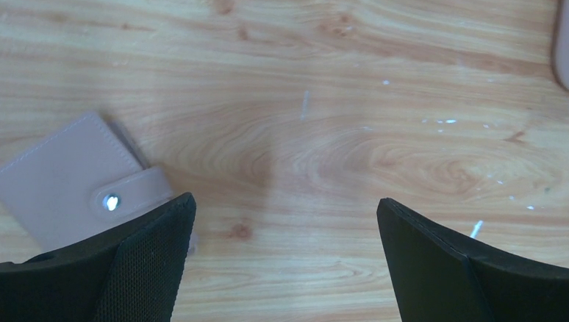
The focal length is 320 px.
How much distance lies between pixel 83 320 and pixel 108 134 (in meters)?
0.142

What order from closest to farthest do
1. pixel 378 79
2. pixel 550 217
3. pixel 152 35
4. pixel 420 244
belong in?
pixel 420 244, pixel 152 35, pixel 378 79, pixel 550 217

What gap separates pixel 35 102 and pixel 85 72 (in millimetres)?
35

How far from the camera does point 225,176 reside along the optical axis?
0.227 meters

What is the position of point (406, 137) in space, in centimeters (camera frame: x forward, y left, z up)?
(26.1, -10.1, 2.0)

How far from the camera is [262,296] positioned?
24.0cm

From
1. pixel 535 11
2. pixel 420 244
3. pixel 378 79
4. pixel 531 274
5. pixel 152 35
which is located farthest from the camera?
pixel 535 11

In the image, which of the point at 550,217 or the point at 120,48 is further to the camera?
the point at 550,217

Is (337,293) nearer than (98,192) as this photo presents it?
No

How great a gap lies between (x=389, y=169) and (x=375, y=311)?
12.1 cm

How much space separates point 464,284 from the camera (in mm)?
77

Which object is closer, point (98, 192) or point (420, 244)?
point (420, 244)

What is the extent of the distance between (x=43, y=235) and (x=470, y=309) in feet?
0.711

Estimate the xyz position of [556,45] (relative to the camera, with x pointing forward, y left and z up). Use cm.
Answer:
(29.1, -25.3, 10.7)

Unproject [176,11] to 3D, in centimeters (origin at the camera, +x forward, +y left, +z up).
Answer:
(21.2, 7.2, 10.0)

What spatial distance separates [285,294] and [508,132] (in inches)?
9.66

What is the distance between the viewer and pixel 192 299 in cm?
22.7

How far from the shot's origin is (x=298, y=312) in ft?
0.814

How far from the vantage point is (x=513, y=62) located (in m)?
0.282

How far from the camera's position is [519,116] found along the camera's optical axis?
288 millimetres

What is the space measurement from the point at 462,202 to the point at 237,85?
21.9 centimetres

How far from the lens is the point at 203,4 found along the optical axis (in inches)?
8.51

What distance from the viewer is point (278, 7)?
229mm
